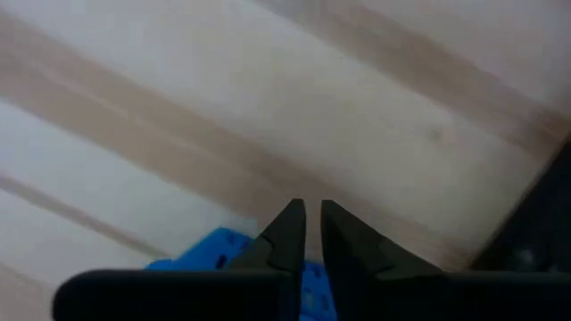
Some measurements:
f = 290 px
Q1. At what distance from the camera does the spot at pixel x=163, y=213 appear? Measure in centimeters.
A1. 14.8 cm

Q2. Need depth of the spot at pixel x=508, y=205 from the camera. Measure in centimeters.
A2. 14.3 cm

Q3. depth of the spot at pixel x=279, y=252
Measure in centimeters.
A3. 6.5 cm

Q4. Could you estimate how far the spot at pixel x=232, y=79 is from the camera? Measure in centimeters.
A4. 13.1 cm

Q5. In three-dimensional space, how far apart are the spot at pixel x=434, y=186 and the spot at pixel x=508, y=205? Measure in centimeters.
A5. 3.9 cm

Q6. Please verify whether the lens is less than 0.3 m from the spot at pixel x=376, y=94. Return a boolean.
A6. true

